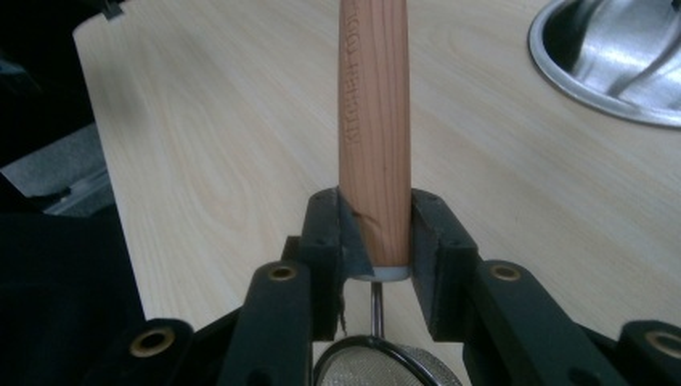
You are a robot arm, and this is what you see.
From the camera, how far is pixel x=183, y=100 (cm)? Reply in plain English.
Pixel x=183, y=100 sits about 27.3 cm away.

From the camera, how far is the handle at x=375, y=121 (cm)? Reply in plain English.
The handle at x=375, y=121 sits about 9.0 cm away.

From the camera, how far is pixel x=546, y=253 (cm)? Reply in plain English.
Pixel x=546, y=253 sits about 14.8 cm away.

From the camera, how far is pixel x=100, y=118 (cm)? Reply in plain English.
Pixel x=100, y=118 sits about 28.6 cm away.

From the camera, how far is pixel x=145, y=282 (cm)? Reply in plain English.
Pixel x=145, y=282 sits about 18.4 cm away.

